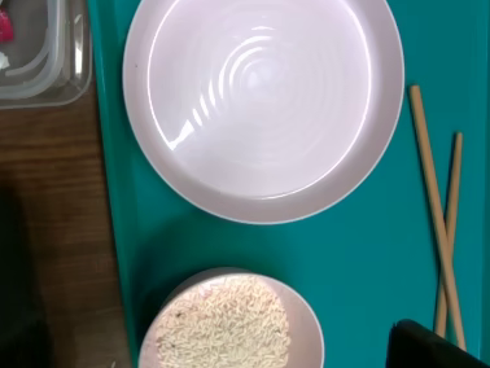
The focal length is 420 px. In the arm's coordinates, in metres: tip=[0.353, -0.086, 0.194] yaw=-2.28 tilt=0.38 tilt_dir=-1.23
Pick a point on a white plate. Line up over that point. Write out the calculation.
White plate: pixel (265, 65)
Going straight down, the gripper lands at: (164, 200)
Gap right in the picture ~ 0.067 m
Gap up in the picture ~ 0.091 m
Picture right, in the arm's axes = (cos(yaw), sin(yaw)) = (cos(-2.28), sin(-2.28)) = (-0.651, -0.759)
Picture up, in the arm's axes = (-sin(yaw), cos(yaw)) = (0.759, -0.651)
Move = gap right * picture right + gap up * picture up = 0.067 * (-0.651, -0.759) + 0.091 * (0.759, -0.651) = (0.025, -0.110) m
Goal = tip + move = (0.353, -0.086) + (0.025, -0.110) = (0.378, -0.196) m
Distance to move = sqrt(0.025**2 + (-0.110)**2) = 0.113 m
Lined up before moving (within 0.02 m)? 0.113 >= 0.02, so no
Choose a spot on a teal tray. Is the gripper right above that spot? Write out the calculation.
Teal tray: pixel (354, 255)
Going straight down, the gripper lands at: (164, 200)
Gap right in the picture ~ 0.145 m
Gap up in the picture ~ -0.047 m
Picture right, in the arm's axes = (cos(yaw), sin(yaw)) = (cos(-2.28), sin(-2.28)) = (-0.651, -0.759)
Picture up, in the arm's axes = (-sin(yaw), cos(yaw)) = (0.759, -0.651)
Move = gap right * picture right + gap up * picture up = 0.145 * (-0.651, -0.759) + (-0.047) * (0.759, -0.651) = (-0.130, -0.079) m
Goal = tip + move = (0.353, -0.086) + (-0.130, -0.079) = (0.223, -0.165) m
Distance to move = sqrt((-0.130)**2 + (-0.079)**2) = 0.152 m
Lined up (within 0.02 m)? 0.152 >= 0.02, so no
